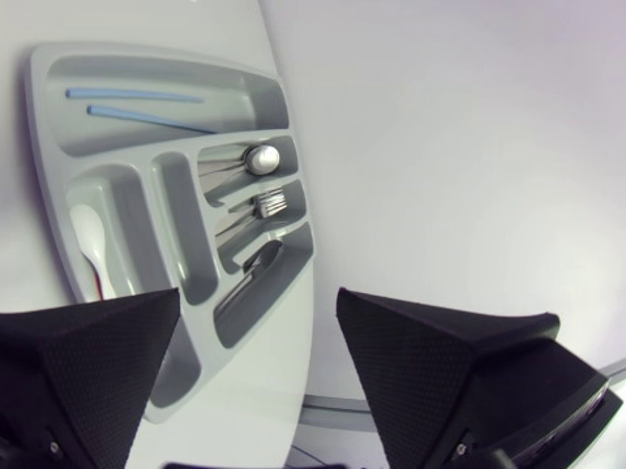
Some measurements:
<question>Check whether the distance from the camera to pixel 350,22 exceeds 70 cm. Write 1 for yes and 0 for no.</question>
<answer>0</answer>
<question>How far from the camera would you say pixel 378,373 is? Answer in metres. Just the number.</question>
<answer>0.081</answer>
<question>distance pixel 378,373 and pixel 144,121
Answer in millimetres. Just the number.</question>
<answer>257</answer>
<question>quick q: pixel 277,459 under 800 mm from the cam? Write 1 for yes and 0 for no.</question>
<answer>1</answer>
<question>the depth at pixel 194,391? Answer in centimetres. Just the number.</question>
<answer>20.9</answer>
